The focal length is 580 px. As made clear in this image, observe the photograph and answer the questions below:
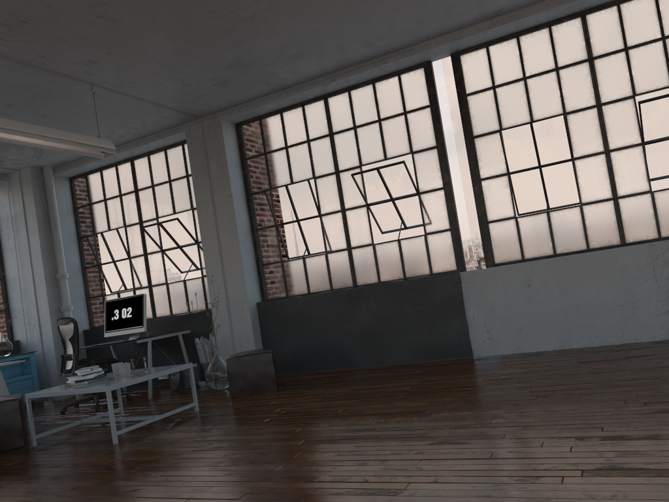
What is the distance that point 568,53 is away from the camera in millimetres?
5617

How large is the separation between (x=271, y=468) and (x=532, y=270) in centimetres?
358

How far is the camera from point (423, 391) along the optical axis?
461 cm

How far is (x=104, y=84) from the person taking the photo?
572 centimetres

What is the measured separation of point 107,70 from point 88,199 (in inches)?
138

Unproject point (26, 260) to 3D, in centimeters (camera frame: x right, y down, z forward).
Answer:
(-433, -9, 815)

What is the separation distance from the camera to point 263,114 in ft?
23.3

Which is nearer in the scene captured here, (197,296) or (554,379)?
(554,379)

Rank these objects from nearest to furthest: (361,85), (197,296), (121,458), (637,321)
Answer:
(121,458) < (637,321) < (361,85) < (197,296)

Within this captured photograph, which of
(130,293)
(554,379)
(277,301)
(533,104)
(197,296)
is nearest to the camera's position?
(554,379)

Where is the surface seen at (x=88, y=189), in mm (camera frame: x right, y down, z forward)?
(-3607, -1142, 8492)

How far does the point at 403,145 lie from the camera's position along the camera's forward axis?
251 inches

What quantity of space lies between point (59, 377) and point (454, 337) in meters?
5.44

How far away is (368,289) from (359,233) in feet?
2.20

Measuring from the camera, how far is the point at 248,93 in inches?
259

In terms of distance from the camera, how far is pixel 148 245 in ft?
26.3

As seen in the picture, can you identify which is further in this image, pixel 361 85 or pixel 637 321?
pixel 361 85

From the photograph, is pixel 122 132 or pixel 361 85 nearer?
pixel 361 85

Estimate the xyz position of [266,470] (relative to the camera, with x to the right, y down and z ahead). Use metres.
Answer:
(-0.37, 1.10, 3.14)

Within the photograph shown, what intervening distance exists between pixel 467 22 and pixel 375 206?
6.91ft

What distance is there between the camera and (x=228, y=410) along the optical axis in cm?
516

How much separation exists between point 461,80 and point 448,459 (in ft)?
14.3

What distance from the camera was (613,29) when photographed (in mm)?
5442
